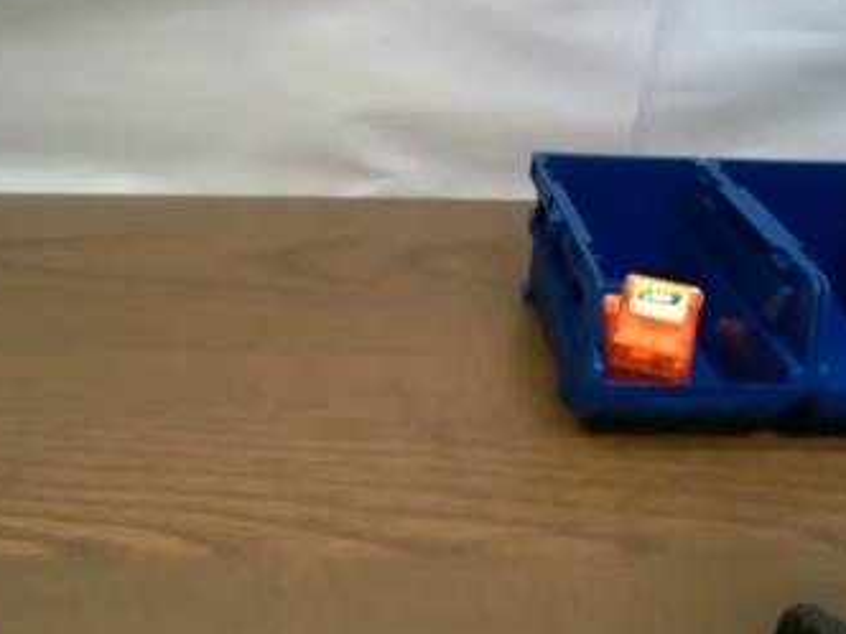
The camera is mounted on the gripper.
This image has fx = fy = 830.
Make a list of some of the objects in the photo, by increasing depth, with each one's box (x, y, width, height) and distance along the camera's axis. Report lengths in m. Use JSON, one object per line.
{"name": "orange tic tac box", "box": [604, 275, 99, 107], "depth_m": 0.388}
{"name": "blue plastic bin", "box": [525, 153, 301, 270], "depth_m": 0.486}

